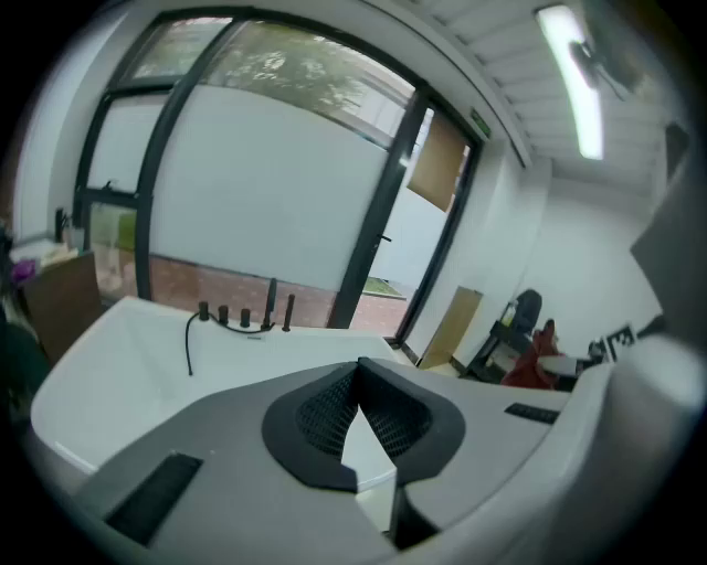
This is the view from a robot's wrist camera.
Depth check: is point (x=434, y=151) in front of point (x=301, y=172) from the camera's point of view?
no
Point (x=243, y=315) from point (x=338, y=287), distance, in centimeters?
80.5 centimetres
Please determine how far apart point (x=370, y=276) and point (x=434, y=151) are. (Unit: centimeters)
126.7 centimetres
